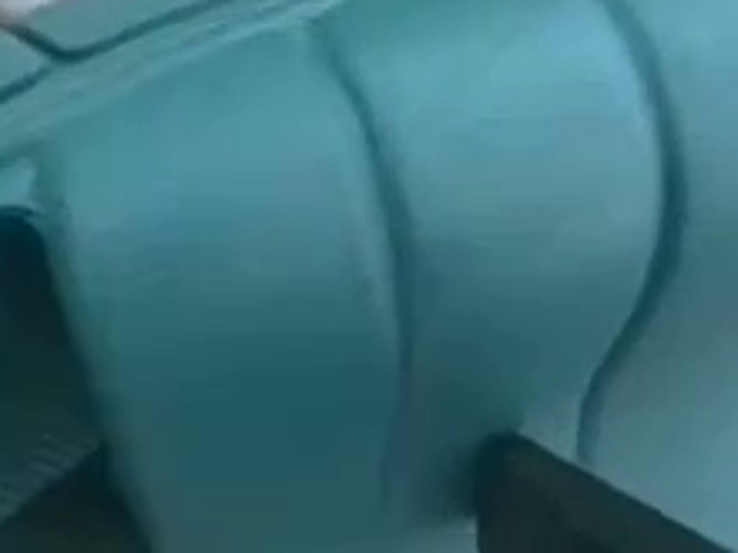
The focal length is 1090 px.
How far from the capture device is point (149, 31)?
0.088m

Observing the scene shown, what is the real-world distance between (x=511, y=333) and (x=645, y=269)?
0.014 m

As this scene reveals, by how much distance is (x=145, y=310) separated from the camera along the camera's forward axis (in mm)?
79

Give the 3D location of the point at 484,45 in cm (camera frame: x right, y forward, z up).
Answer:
(0.9, 8.9, 1.9)

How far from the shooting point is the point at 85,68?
0.278 ft

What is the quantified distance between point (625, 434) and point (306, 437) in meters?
0.036

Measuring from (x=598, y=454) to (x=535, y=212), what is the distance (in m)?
0.030

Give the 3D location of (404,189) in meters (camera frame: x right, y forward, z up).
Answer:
(0.002, 0.084, 0.007)

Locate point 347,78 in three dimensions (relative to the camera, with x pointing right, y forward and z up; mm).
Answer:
(-2, 85, 15)

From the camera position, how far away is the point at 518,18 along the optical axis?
0.091 metres

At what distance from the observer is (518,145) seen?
88 millimetres

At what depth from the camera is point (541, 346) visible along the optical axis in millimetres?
96

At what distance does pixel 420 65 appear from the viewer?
0.284 feet

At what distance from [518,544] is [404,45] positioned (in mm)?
43

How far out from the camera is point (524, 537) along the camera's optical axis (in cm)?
9.3

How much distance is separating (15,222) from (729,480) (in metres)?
0.078

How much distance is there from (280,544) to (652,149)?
4.5 cm

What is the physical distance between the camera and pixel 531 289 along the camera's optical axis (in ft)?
0.302
